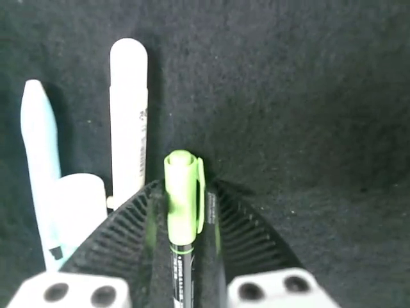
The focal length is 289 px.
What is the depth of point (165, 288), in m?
0.157
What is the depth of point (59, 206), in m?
0.122
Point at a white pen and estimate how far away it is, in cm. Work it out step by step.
Location: (129, 109)
Edges: (110, 123), (147, 123)
Size in the image = 147 − 110 = 37 px
Physical size ≈ 1.3 cm
Depth = focal length × physical size ÷ size in the image = 289 × 1.3 ÷ 37 = 10.2 cm
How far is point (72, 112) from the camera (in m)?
0.112
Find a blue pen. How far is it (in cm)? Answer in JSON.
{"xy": [38, 147], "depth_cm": 11.1}
